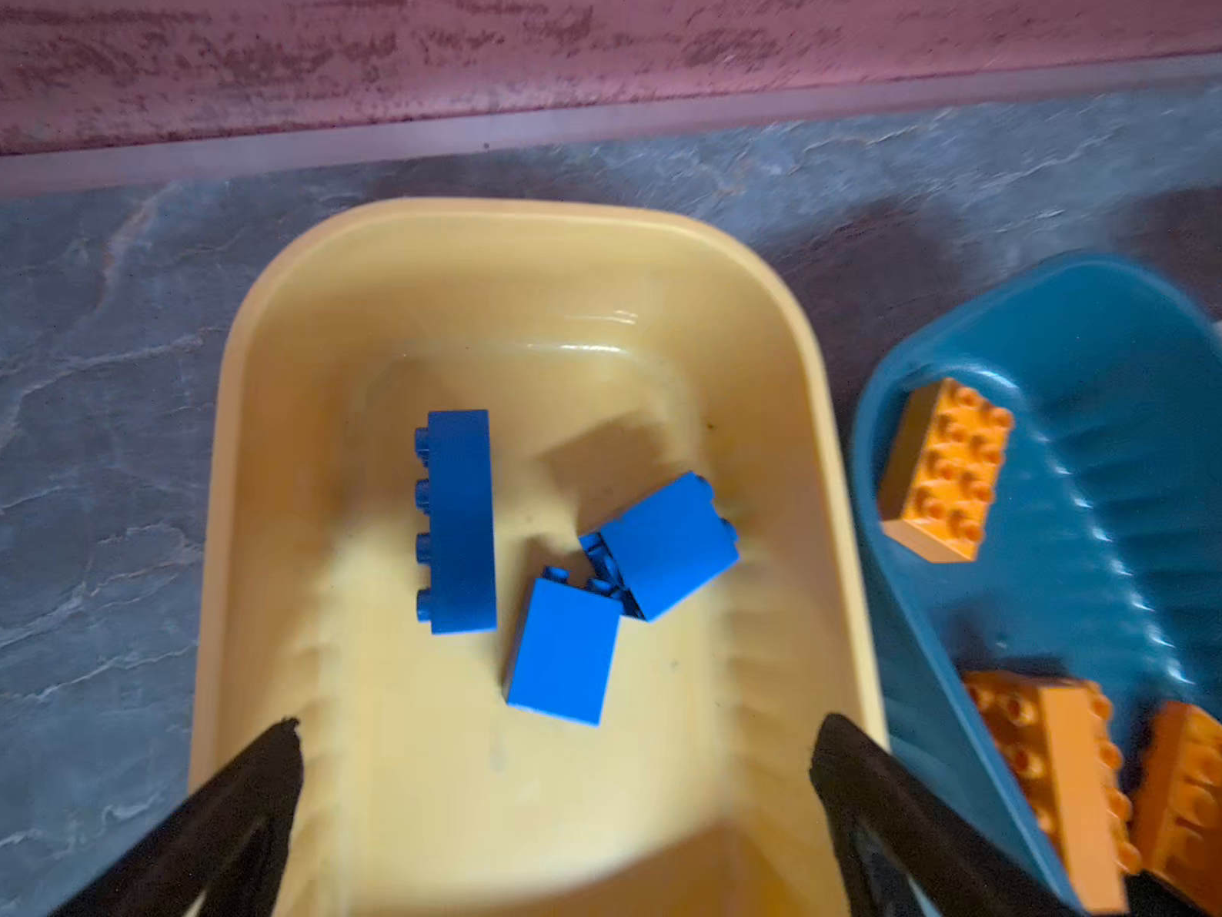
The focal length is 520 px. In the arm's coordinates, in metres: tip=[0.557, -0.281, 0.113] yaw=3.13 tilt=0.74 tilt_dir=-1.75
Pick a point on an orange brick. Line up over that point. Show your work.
Orange brick: at (946, 456)
Spot straight below the gripper: (519, 687)
Gap right in the picture ≈ 0.165 m
Gap up in the picture ≈ 0.074 m
Picture right, in the arm's axes = (cos(yaw), sin(yaw)) = (cos(3.13), sin(3.13)) = (-1.000, 0.012)
Picture up, in the arm's axes = (-sin(yaw), cos(yaw)) = (-0.012, -1.000)
Move = gap right · picture right + gap up · picture up = 0.165 · (-1.000, 0.012) + 0.074 · (-0.012, -1.000) = (-0.166, -0.072) m
New position = tip + move = (0.557, -0.281) + (-0.166, -0.072) = (0.391, -0.353) m
Distance to move = √((-0.166)² + (-0.072)²) = 0.181 m
Lined up already (within 0.02 m)? 0.181 ≥ 0.02, so no
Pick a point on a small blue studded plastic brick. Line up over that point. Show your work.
Small blue studded plastic brick: at (453, 440)
Spot straight below the gripper: (519, 687)
Gap right in the picture ≈ -0.023 m
Gap up in the picture ≈ 0.070 m
Picture right, in the arm's axes = (cos(yaw), sin(yaw)) = (cos(3.13), sin(3.13)) = (-1.000, 0.012)
Picture up, in the arm's axes = (-sin(yaw), cos(yaw)) = (-0.012, -1.000)
Move = gap right · picture right + gap up · picture up = -0.023 · (-1.000, 0.012) + 0.070 · (-0.012, -1.000) = (0.022, -0.070) m
New position = tip + move = (0.557, -0.281) + (0.022, -0.070) = (0.579, -0.351) m
Distance to move = √(0.022² + (-0.070)²) = 0.073 m
Lined up already (within 0.02 m)? 0.073 ≥ 0.02, so no
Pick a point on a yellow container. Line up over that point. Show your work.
Yellow container: at (628, 341)
Spot straight below the gripper: (519, 687)
Gap right in the picture ≈ 0.042 m
Gap up in the picture ≈ 0.116 m
Picture right, in the arm's axes = (cos(yaw), sin(yaw)) = (cos(3.13), sin(3.13)) = (-1.000, 0.012)
Picture up, in the arm's axes = (-sin(yaw), cos(yaw)) = (-0.012, -1.000)
Move = gap right · picture right + gap up · picture up = 0.042 · (-1.000, 0.012) + 0.116 · (-0.012, -1.000) = (-0.043, -0.115) m
New position = tip + move = (0.557, -0.281) + (-0.043, -0.115) = (0.514, -0.396) m
Distance to move = √((-0.043)² + (-0.115)²) = 0.123 m
Lined up already (within 0.02 m)? 0.123 ≥ 0.02, so no
